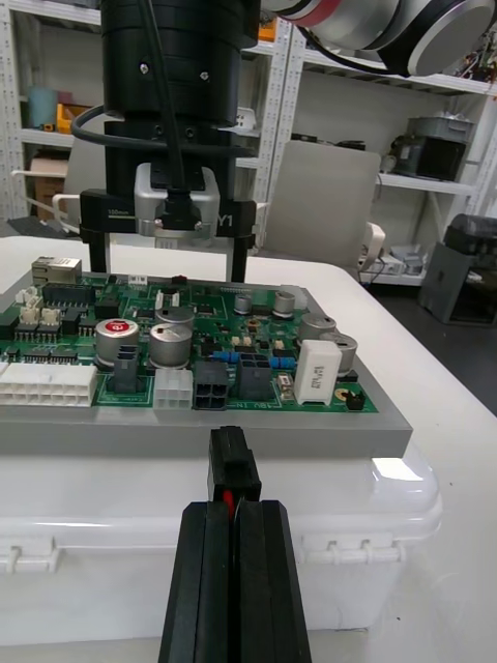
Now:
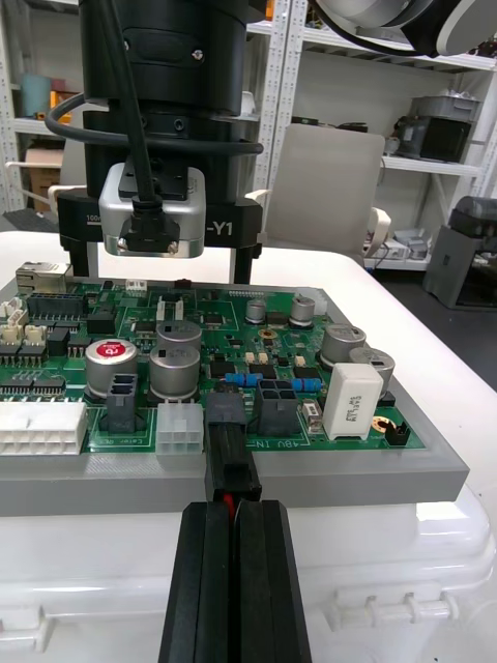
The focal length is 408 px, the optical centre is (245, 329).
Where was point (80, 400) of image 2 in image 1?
[91, 364]
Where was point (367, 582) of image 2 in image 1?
[329, 529]
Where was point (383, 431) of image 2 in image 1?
[344, 399]
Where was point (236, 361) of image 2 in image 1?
[224, 343]
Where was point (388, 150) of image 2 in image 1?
[385, 168]
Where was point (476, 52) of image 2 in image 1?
[471, 76]
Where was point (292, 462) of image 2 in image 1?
[265, 418]
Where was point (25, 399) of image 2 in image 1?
[44, 365]
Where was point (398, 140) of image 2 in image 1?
[395, 158]
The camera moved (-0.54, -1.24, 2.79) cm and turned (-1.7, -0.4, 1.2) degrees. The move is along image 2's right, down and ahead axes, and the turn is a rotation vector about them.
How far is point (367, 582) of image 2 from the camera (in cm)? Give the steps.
Match in image 1: (329, 529)
Lens distortion: small
With the camera's turn undone = (329, 529) rotated by (1.7, 0.4, -1.2) degrees = (335, 513)
Shift in y = 513 - 582 = -69 px
Pixels from centre = 513 - 329 = 184 px
Depth = (focal length * move down - pixels from centre * move ahead) / shift = (408 * (-1.24) - 184 * 2.79) / (-69) = (-505.92 - 513.36) / (-69) = -1019.28 / (-69) = 14.8 cm
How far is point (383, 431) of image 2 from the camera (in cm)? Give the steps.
Match in image 1: (344, 399)
Lens distortion: small
With the camera's turn undone = (344, 399) rotated by (1.7, 0.4, -1.2) degrees = (348, 385)
Shift in y = 385 - 431 = -46 px
Pixels from centre = 385 - 329 = 56 px
Depth = (focal length * move down - pixels from centre * move ahead) / shift = (408 * (-1.24) - 56 * 2.79) / (-46) = (-505.92 - 156.24) / (-46) = -662.16 / (-46) = 14.4 cm
